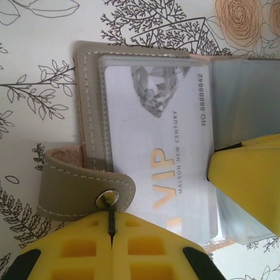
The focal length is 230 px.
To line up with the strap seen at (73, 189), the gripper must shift left.
